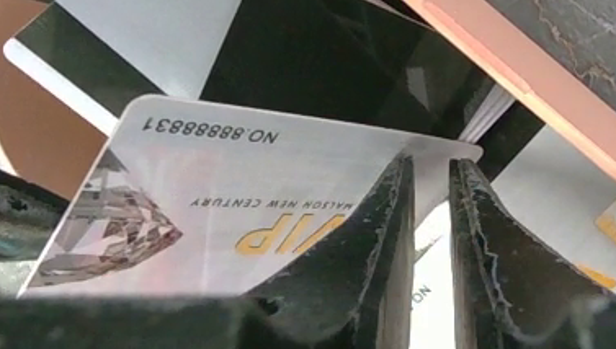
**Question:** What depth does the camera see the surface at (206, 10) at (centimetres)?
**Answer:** 13.7 centimetres

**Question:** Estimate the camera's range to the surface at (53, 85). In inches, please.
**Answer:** 5.7 inches

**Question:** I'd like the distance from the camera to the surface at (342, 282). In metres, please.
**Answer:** 0.085 metres

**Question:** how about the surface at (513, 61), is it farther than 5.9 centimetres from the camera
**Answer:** Yes

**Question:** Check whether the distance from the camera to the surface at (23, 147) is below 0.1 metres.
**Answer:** No

